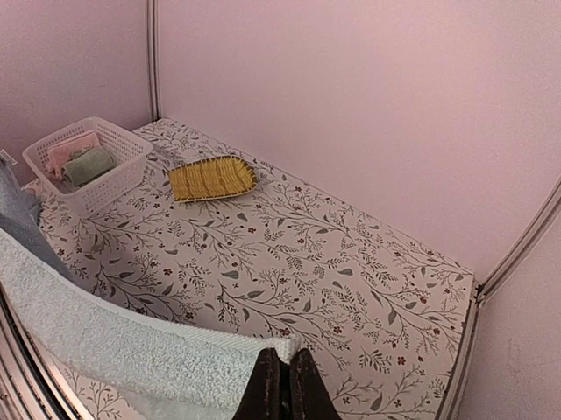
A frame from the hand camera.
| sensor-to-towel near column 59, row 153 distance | 65 centimetres |
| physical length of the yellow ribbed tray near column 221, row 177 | 21 centimetres |
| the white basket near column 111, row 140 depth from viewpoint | 73 centimetres |
